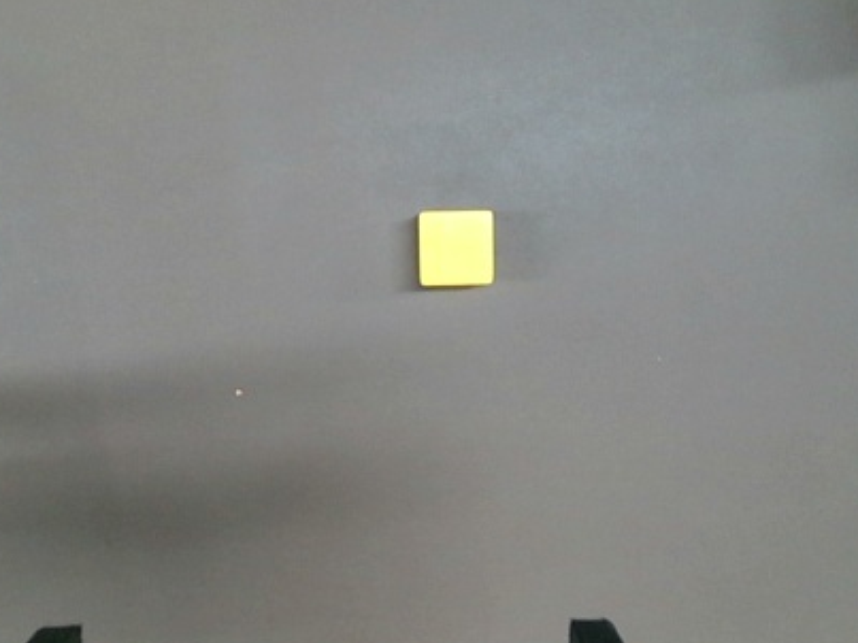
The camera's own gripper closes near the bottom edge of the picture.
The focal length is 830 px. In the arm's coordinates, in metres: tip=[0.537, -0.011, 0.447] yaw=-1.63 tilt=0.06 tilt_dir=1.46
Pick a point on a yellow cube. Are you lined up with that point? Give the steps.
Yellow cube: pixel (454, 237)
Going straight down, the gripper lands at: (396, 349)
Offset right in the image: about 0.041 m
Offset up in the image: about 0.082 m
Image right, in the arm's axes = (cos(yaw), sin(yaw)) = (cos(-1.63), sin(-1.63)) = (-0.059, -0.998)
Image up, in the arm's axes = (-sin(yaw), cos(yaw)) = (0.998, -0.059)
Move = offset right * image right + offset up * image up = 0.041 * (-0.059, -0.998) + 0.082 * (0.998, -0.059) = (0.079, -0.046) m
New position = tip + move = (0.537, -0.011) + (0.079, -0.046) = (0.616, -0.057) m
Distance to move = sqrt(0.079^2 + (-0.046)^2) = 0.091 m
Lined up (within 0.02 m)? 0.091 >= 0.02, so no
